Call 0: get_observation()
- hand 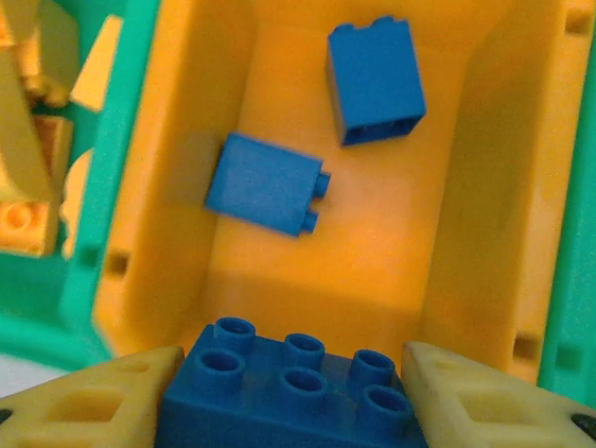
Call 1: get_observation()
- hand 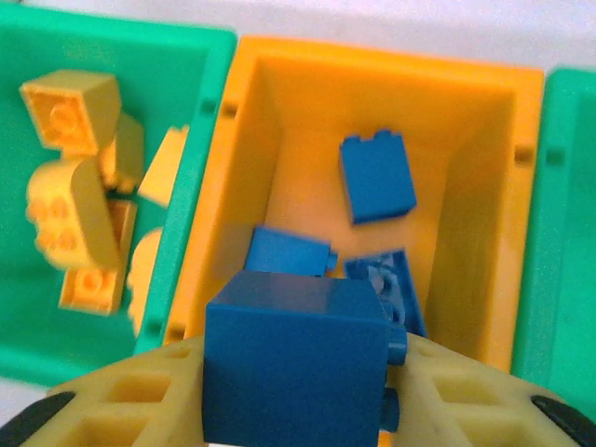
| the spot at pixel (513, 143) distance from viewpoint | 0.133 m |
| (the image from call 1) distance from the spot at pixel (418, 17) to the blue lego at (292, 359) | 0.230 m |
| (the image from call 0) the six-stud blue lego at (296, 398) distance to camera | 0.069 m |
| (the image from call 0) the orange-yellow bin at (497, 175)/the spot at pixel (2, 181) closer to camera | the orange-yellow bin at (497, 175) |
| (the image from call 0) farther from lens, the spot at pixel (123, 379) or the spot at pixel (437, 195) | the spot at pixel (437, 195) |
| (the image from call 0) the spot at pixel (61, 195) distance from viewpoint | 0.193 m |
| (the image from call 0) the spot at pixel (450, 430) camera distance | 0.062 m |
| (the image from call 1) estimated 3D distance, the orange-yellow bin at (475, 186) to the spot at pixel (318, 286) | 0.105 m |
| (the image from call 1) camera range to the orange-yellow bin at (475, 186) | 0.160 m |
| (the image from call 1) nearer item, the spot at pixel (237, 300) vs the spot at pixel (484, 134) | the spot at pixel (237, 300) |
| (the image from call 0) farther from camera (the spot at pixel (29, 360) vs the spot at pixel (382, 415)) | the spot at pixel (29, 360) |
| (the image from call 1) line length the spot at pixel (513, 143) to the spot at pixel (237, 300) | 0.117 m |
